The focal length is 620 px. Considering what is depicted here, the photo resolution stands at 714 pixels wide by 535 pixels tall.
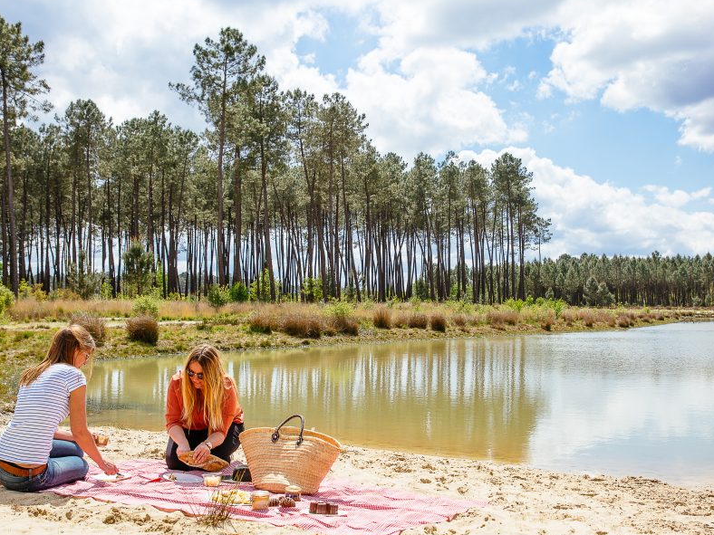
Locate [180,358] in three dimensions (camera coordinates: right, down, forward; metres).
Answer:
(-5.20, 2.70, 18.48)

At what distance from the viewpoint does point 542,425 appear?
9523 millimetres

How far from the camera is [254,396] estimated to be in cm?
1194

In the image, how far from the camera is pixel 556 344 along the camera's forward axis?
2664cm

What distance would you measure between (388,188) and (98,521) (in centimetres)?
4615

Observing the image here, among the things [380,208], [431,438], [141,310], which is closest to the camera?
[431,438]

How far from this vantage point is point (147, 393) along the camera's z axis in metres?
12.5

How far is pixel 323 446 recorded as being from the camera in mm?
5252

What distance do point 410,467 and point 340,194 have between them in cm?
4674

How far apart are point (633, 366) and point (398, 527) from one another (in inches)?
619

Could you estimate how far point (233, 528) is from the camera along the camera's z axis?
4.25 meters

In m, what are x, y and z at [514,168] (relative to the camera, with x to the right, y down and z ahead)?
(13.96, -8.77, 54.50)

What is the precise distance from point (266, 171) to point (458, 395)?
27.5 meters

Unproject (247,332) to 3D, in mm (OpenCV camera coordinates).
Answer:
(-4055, 2427, 23193)

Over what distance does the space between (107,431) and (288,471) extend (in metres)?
4.34

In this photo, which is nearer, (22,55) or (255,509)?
(255,509)

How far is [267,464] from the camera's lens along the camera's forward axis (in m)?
5.34

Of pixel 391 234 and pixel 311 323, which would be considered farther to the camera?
pixel 391 234

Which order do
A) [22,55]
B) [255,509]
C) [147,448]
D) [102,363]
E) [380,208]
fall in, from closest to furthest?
[255,509] → [147,448] → [102,363] → [22,55] → [380,208]

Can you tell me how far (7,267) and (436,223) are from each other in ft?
116

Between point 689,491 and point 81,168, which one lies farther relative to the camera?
point 81,168

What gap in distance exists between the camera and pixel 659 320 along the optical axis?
55.7 metres

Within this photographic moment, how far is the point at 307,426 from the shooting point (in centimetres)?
940
